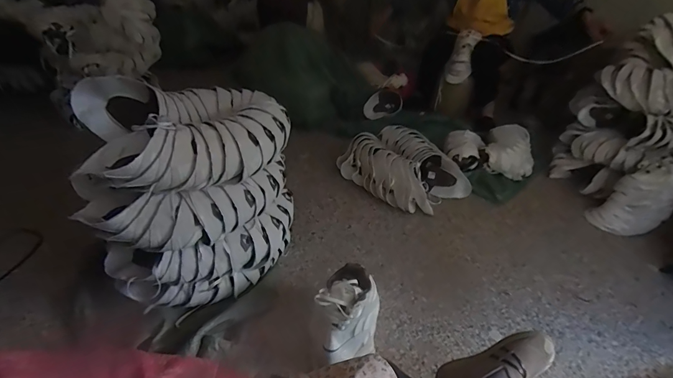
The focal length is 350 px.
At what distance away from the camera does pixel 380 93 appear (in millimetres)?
1923

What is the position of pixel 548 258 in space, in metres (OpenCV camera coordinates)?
(0.701, 0.230, 1.163)

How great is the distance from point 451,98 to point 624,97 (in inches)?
27.52

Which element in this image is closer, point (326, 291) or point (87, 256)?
point (326, 291)

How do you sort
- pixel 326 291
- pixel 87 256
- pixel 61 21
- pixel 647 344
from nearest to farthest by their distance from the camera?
pixel 326 291
pixel 647 344
pixel 87 256
pixel 61 21

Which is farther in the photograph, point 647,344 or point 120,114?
point 647,344

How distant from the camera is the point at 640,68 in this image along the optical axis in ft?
4.342

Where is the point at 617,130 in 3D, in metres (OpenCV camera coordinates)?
(1.209, -0.252, 1.508)

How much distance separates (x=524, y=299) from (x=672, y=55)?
3.591ft

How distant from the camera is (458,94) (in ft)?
5.921

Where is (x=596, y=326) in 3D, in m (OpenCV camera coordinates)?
(0.727, 0.383, 0.982)

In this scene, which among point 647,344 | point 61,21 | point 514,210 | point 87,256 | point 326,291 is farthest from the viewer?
point 61,21

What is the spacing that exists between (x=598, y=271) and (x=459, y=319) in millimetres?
551

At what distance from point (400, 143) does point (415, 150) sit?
0.083 metres

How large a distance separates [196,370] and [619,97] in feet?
5.761

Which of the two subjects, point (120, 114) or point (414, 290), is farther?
point (414, 290)

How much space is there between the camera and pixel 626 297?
3.514ft

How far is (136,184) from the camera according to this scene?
2.295 ft

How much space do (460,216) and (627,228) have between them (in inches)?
24.49

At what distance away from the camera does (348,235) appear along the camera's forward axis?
1.183m

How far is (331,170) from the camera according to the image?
148.3cm

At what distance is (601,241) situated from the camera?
1.269 meters

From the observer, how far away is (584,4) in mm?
1640
